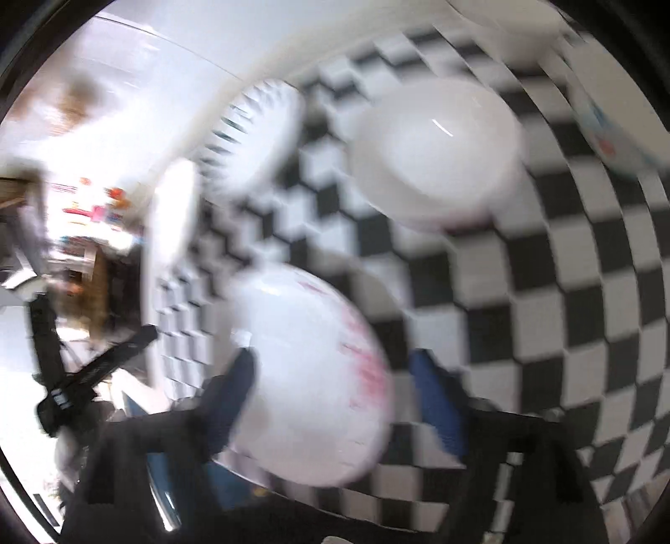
[INFO] the pink-flowered bowl @ 310,377 z distance from camera: 8 in.
[INFO] depth of point 442,425: 3 in.
[INFO] point 247,95 depth: 12 in.
[INFO] the white bowl @ 436,159 depth (from camera): 6 in.
[INFO] range to the rayed plate @ 256,138: 11 in.
